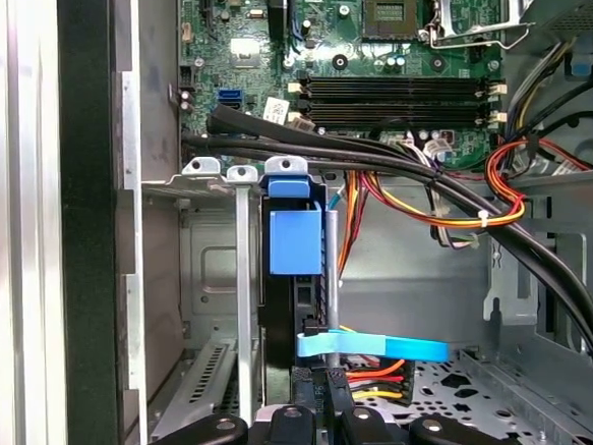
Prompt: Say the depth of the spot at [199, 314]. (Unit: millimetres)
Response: 315

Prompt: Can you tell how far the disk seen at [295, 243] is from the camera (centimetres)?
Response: 16

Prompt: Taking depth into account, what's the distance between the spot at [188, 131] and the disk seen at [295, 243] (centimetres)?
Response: 17

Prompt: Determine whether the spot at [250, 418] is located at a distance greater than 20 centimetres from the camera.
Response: no

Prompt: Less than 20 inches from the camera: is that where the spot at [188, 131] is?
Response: yes

